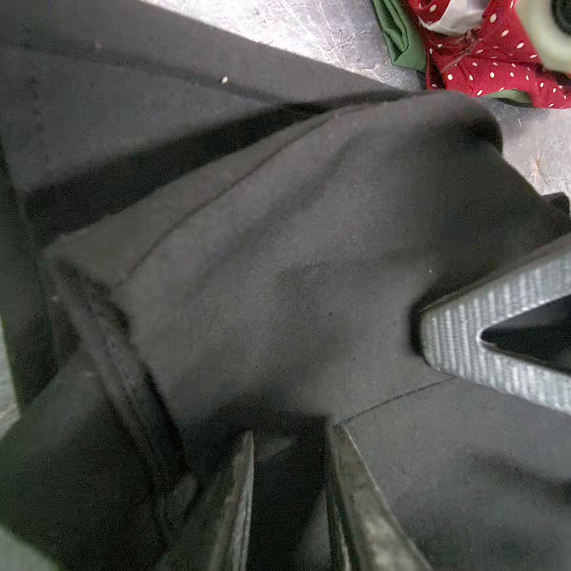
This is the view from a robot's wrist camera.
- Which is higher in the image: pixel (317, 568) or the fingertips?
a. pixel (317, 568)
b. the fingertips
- b. the fingertips
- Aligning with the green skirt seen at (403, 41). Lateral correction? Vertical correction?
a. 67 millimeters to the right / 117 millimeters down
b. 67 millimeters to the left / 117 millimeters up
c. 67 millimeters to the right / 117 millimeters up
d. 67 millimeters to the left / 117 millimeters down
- c. 67 millimeters to the right / 117 millimeters up
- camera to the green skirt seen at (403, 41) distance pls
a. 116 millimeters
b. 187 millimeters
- b. 187 millimeters
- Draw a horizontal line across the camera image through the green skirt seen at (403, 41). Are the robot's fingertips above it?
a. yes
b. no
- b. no
